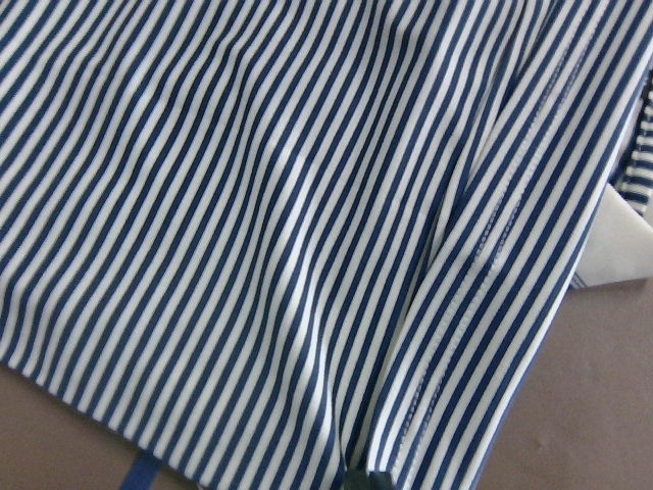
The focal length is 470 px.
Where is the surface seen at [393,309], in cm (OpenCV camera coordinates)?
(2.5, 2.5, 17.7)

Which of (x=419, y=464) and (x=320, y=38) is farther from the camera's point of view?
(x=320, y=38)

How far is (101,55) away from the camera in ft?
0.62

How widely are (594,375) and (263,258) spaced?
13.7cm

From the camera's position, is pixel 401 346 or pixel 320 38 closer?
pixel 401 346

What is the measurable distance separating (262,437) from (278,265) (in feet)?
0.20

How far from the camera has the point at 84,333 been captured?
169mm

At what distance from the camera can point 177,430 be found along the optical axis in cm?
16.7

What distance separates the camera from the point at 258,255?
6.96 inches

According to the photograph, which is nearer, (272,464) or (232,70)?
(272,464)

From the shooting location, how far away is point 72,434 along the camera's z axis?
6.83 inches

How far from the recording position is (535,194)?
18.2 centimetres

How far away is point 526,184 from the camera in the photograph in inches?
7.18

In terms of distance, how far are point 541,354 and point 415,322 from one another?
0.06m

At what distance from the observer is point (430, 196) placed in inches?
7.31

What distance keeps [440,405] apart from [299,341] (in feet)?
0.19

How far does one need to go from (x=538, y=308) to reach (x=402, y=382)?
5.7cm

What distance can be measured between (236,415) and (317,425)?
2.9cm

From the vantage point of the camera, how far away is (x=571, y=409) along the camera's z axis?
18.2cm

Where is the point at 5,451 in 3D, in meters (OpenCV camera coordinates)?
(-0.118, 0.076, 0.171)

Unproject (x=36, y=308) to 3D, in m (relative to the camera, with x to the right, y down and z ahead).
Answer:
(-0.106, 0.024, 0.170)
